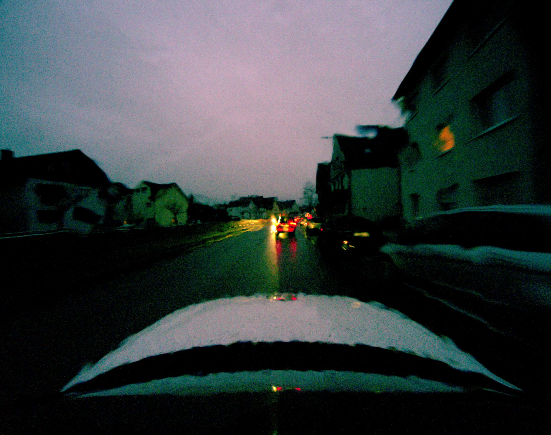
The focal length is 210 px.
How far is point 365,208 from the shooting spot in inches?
731

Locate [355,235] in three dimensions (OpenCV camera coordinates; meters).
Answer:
(2.82, 0.71, 7.58)

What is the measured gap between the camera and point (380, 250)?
15.1ft

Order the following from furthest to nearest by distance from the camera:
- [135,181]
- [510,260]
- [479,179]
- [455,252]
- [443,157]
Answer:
[135,181], [443,157], [479,179], [455,252], [510,260]

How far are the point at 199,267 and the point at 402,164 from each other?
12792 millimetres

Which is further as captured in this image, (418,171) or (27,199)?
(27,199)

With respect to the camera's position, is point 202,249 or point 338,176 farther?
point 338,176

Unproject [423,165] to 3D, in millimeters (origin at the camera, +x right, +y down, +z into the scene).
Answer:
(7154, -2502, 10239)

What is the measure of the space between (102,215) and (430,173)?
35.9m

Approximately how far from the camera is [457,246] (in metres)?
2.67

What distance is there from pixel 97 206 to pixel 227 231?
2106 cm

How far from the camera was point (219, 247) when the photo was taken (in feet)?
35.6

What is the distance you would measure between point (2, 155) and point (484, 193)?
44034mm

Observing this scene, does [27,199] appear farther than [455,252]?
Yes

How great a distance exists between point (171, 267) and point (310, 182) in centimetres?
2047

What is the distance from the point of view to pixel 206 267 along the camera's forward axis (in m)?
6.39

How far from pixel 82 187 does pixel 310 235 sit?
28.8 meters

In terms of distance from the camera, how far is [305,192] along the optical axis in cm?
2451

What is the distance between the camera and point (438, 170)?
354 inches

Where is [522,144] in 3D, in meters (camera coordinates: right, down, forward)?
(6.26, -1.84, 5.31)

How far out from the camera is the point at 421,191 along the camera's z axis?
1061 centimetres

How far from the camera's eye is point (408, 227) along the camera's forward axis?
3.85 meters

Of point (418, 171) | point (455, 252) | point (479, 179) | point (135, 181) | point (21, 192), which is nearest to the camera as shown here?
point (455, 252)
